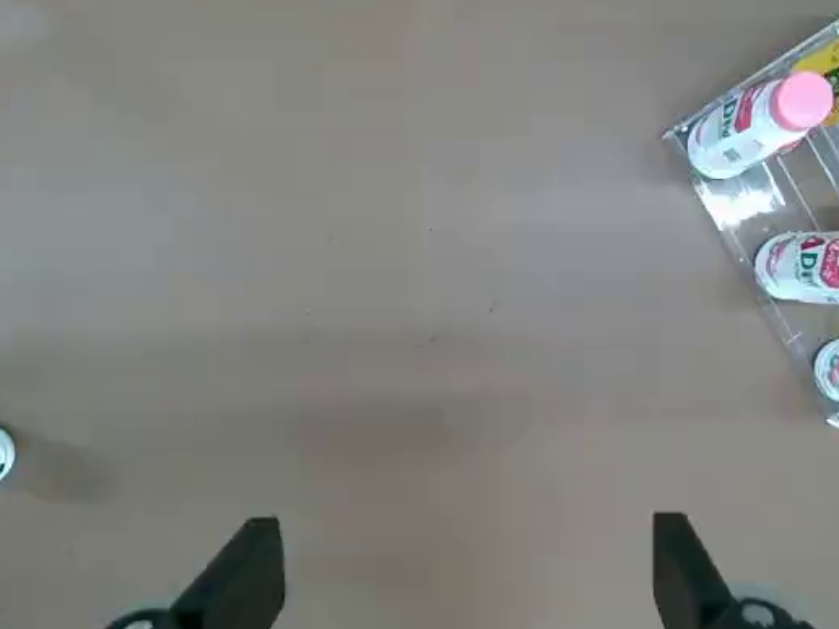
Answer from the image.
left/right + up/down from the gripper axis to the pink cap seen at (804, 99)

right: 21.4 centimeters, up: 16.0 centimeters

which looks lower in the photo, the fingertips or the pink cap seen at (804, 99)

the fingertips

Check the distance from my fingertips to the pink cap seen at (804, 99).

40.4 centimeters

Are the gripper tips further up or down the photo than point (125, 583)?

up

